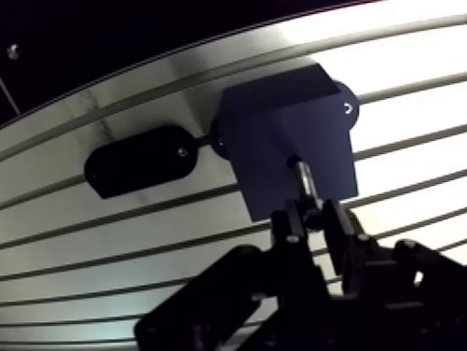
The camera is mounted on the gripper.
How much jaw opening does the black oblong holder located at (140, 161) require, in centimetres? 4.4cm
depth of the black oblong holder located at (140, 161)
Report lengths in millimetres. 282mm
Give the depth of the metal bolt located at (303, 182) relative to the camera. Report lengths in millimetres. 191mm
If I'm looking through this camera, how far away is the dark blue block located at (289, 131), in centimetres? 20.7cm
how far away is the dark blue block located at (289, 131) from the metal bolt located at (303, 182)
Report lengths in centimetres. 3.4cm
